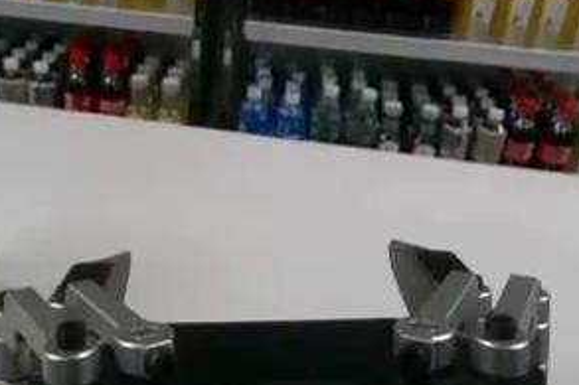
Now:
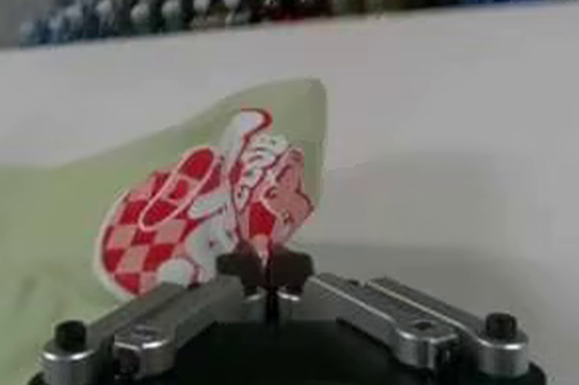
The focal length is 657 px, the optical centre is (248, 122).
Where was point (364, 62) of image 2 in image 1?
[102, 150]
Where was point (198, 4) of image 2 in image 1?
[8, 65]
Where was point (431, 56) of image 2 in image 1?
[152, 156]
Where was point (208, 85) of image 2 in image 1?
out of view
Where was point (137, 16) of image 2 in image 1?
out of view
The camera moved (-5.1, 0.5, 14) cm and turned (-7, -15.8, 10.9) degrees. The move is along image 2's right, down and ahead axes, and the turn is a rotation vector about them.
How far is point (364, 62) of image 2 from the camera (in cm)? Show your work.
Match in image 1: (102, 150)
Lens distortion: small
Corrected for the turn = (102, 150) rotated by (7, 15.8, -10.9) degrees = (285, 79)
Shift in x = 285 − 364 = -79 px
Pixels from centre = 285 − 248 = 37 px
Depth = (focal length × move right − pixels from centre × move ahead) / shift = (657 × (-5.1) − 37 × 14) / (-79) = (-3350.7 − 518) / (-79) = -3868.7 / (-79) = 49.0 cm
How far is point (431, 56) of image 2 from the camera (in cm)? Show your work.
Match in image 1: (152, 156)
Lens distortion: small
Corrected for the turn = (152, 156) rotated by (7, 15.8, -10.9) degrees = (334, 76)
Shift in x = 334 − 431 = -97 px
Pixels from centre = 334 − 248 = 86 px
Depth = (focal length × move right − pixels from centre × move ahead) / shift = (657 × (-5.1) − 86 × 14) / (-97) = (-3350.7 − 1204) / (-97) = -4554.7 / (-97) = 47.0 cm
